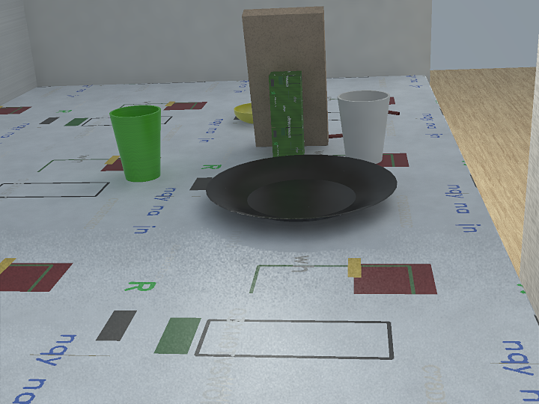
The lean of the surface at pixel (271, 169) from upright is 66 deg.
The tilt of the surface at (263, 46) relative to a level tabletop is 74 deg.
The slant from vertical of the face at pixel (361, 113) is 7 deg.
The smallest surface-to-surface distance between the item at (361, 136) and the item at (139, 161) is 25.6 cm.
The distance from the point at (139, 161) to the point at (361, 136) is 32.0 cm.
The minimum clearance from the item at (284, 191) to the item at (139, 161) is 11.2 cm.
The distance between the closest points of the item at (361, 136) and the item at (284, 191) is 3.4 cm.
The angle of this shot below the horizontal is 21 deg.
